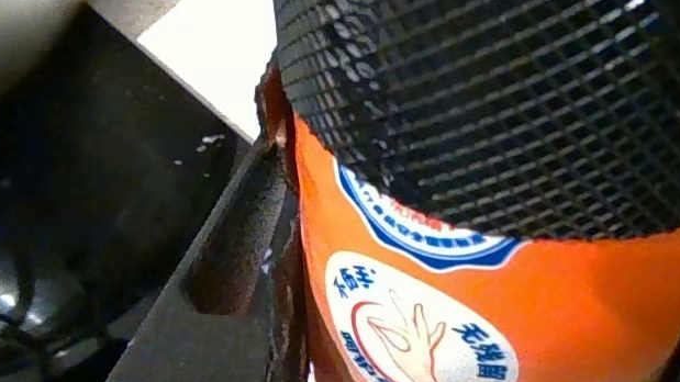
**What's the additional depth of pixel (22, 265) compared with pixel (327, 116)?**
approx. 6.8 inches

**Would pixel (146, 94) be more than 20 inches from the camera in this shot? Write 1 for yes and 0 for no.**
0

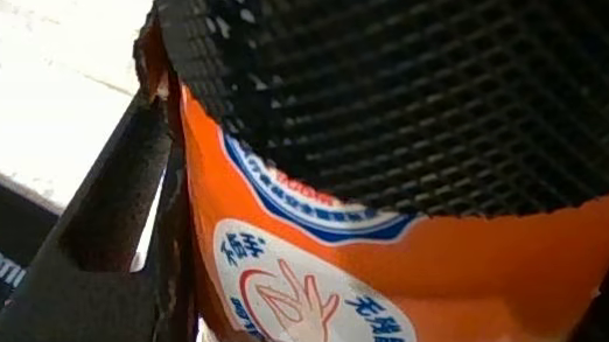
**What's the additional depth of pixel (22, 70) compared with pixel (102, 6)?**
approx. 1.9 inches

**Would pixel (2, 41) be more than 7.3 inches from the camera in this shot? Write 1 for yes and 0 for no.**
1

